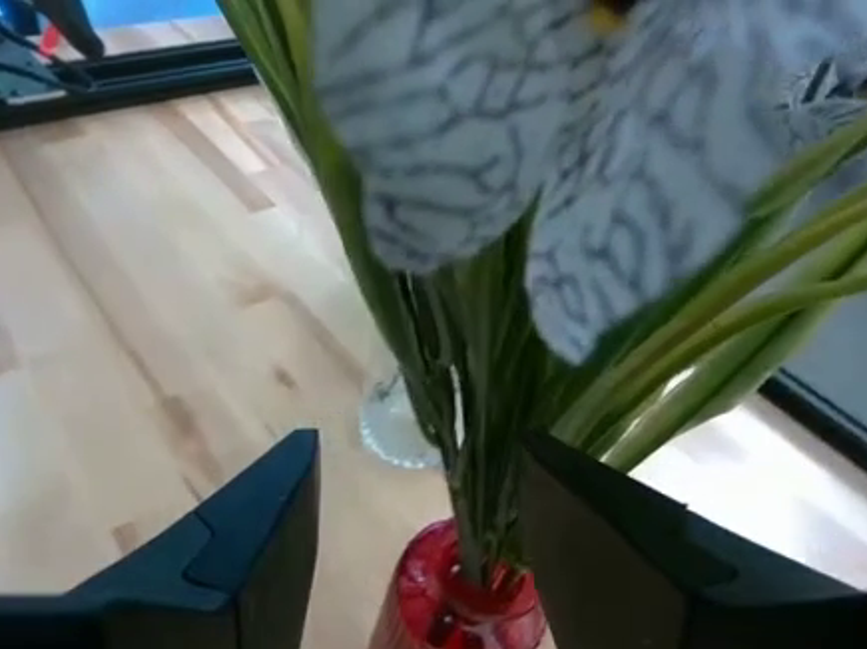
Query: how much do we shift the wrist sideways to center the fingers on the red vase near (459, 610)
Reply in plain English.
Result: Probably 15mm to the right.
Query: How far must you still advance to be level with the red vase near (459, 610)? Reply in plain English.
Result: 53mm in the pointing direction.
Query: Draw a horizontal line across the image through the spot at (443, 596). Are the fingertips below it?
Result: No.
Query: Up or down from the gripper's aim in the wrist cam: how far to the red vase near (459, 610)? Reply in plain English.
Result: 80mm down.
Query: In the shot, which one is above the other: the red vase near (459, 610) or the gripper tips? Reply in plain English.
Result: The gripper tips appear above the red vase near (459, 610) in the shot.
